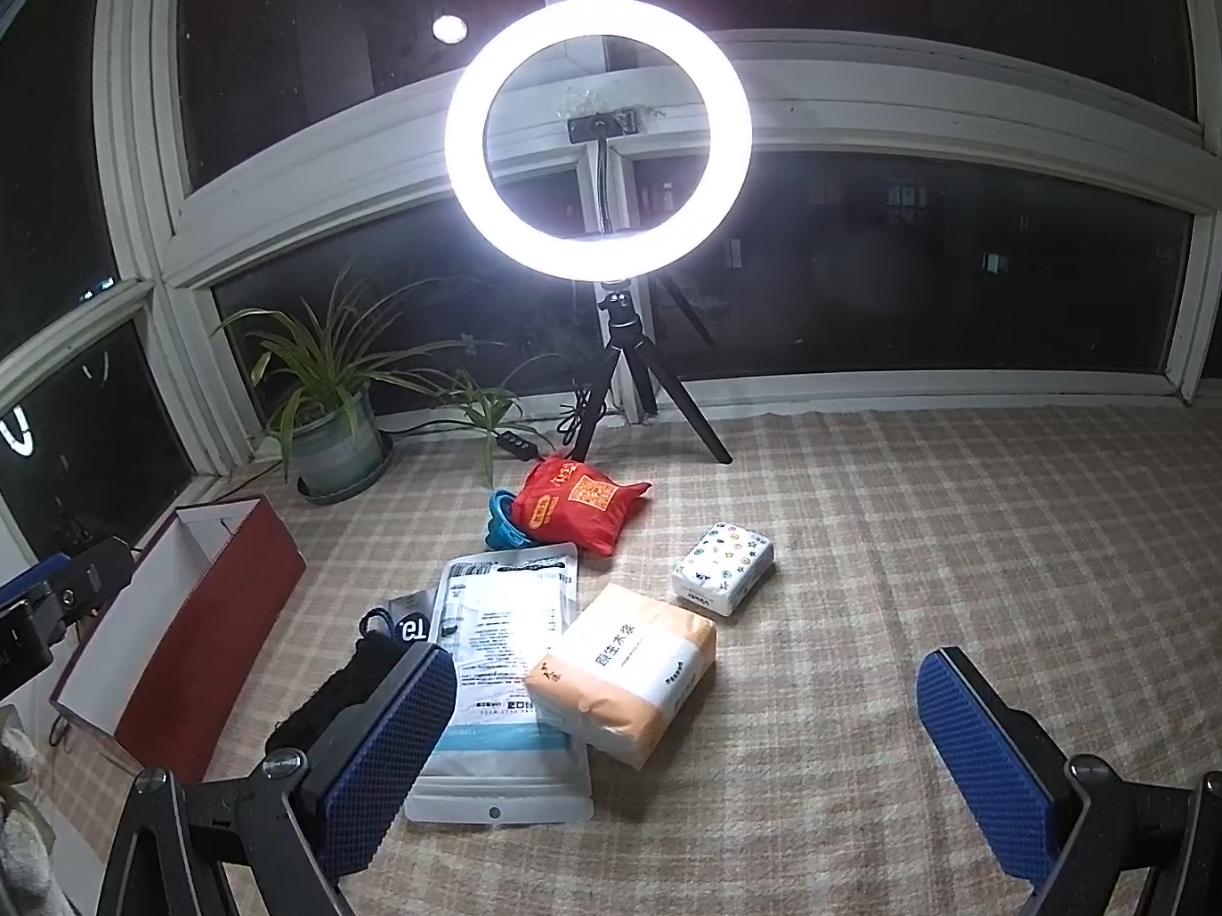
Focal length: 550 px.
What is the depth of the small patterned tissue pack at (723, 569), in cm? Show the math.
Physical size ≈ 5.7 cm
Opposite edges: (695, 545), (749, 591)
Apparent size = √((749 − 695)² + (591 − 545)²) = 71 px
Distance = focal length × physical size / apparent size = 550 × 5.7 / 71 = 44.2 cm
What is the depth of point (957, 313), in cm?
62.6
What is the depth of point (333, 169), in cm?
46.2
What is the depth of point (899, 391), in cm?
66.6
